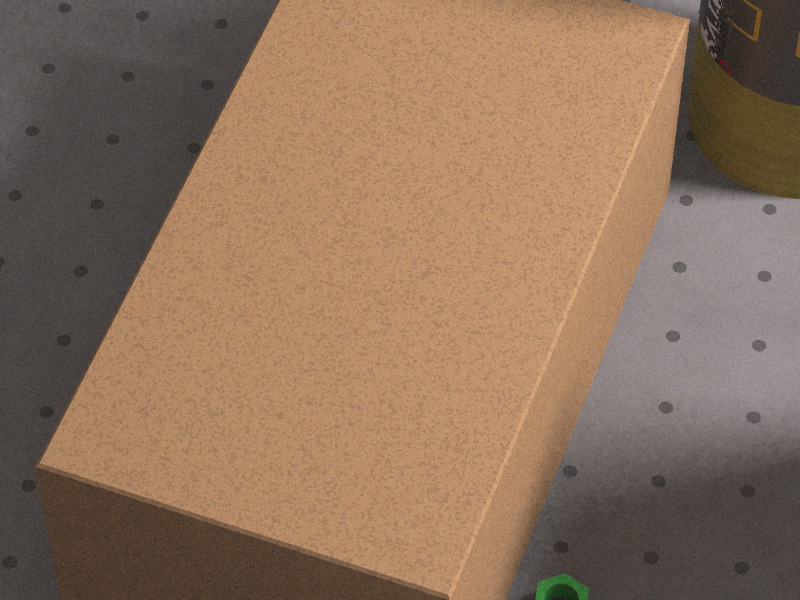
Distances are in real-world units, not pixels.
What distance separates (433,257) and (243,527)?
0.286 feet

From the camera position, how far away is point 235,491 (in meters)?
0.675

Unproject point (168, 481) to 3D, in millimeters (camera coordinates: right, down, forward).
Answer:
(-53, 41, 677)

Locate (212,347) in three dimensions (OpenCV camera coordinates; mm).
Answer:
(-44, 11, 698)

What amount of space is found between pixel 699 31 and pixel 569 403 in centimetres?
11.8

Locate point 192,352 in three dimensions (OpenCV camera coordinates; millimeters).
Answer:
(-49, 12, 697)

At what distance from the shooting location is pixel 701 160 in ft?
2.705

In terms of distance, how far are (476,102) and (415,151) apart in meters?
0.022

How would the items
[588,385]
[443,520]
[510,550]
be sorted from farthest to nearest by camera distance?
1. [588,385]
2. [510,550]
3. [443,520]

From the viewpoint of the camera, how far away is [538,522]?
757 mm

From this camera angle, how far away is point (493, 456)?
681 mm

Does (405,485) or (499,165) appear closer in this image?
(405,485)

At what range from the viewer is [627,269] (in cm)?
78.2

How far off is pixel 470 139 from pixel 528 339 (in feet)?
0.202

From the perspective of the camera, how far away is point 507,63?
749 millimetres

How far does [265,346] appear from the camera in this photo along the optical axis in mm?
698

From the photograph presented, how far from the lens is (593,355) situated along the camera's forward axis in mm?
767

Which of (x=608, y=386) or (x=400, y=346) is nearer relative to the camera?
(x=400, y=346)

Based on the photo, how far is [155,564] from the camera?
69.7 cm

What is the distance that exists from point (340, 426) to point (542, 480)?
0.257 ft

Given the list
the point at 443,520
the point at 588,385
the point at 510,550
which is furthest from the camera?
the point at 588,385

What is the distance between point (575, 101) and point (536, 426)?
0.286 ft
